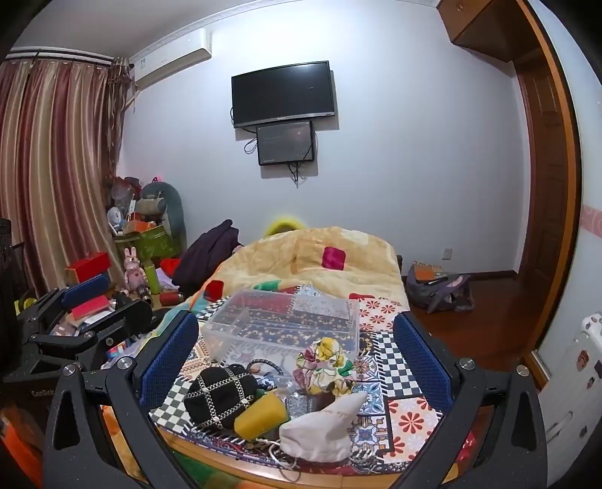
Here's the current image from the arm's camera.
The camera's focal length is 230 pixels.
Question: Are the camera and the black quilted pouch at (220,391) separated by more than 20 inches?
Answer: no

Question: hey which is further back, the white drawstring bag at (326,429) or the floral scrunchie at (326,366)
Tell me briefly.
Answer: Looks like the floral scrunchie.

Question: Report the point-to-point distance between the white drawstring bag at (326,429) and the yellow sponge at (260,414). Measure in inches. Tell me briefly.
Answer: The distance is about 2.9 inches.

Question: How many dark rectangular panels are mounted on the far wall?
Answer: There are two dark panels on the wall.

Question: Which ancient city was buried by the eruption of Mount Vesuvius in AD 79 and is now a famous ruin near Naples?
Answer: Pompeii

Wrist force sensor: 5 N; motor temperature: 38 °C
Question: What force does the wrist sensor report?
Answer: 5 N

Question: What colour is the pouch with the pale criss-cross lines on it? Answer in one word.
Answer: Black

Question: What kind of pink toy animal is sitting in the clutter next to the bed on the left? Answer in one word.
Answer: Rabbit

